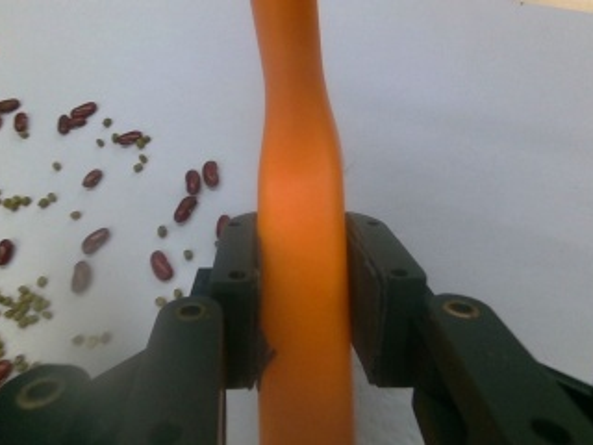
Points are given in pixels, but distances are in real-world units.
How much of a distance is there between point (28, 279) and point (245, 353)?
17.5 centimetres

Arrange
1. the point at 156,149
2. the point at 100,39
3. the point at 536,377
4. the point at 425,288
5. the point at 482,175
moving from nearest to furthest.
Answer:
the point at 536,377, the point at 425,288, the point at 482,175, the point at 156,149, the point at 100,39

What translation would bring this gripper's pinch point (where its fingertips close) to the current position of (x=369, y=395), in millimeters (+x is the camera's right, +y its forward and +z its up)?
(29, 48, -60)

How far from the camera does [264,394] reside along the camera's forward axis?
0.286ft

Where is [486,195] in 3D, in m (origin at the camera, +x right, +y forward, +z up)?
(0.089, 0.197, 0.013)

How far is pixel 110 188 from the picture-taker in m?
0.22

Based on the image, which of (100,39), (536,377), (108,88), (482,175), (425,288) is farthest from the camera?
(100,39)

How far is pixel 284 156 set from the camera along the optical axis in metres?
0.09

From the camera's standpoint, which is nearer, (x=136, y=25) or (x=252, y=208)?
(x=252, y=208)

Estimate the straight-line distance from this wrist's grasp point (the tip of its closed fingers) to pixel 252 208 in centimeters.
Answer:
9.5

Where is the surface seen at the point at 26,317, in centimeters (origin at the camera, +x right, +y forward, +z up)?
(-13.1, 18.5, -4.7)

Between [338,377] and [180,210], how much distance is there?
0.465ft

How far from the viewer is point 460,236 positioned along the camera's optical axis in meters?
0.19

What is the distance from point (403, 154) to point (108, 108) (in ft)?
0.59

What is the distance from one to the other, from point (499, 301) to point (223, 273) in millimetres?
139

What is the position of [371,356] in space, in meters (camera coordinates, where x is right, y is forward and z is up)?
(0.015, 0.082, -0.027)

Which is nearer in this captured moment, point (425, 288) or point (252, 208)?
point (425, 288)

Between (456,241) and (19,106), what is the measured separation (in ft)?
0.92

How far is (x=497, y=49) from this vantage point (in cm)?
23.8

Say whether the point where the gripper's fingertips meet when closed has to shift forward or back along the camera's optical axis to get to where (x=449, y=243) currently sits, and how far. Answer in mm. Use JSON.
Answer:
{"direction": "forward", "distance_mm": 74}

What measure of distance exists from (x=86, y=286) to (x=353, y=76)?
186 millimetres

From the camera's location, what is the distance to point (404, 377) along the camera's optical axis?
81 mm

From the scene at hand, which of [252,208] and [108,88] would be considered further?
[108,88]

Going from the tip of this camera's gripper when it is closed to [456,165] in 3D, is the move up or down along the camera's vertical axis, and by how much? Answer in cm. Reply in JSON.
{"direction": "up", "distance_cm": 3.6}

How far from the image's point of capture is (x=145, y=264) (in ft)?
0.64

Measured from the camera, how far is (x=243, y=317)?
0.249 feet

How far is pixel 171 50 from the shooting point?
26.5 centimetres
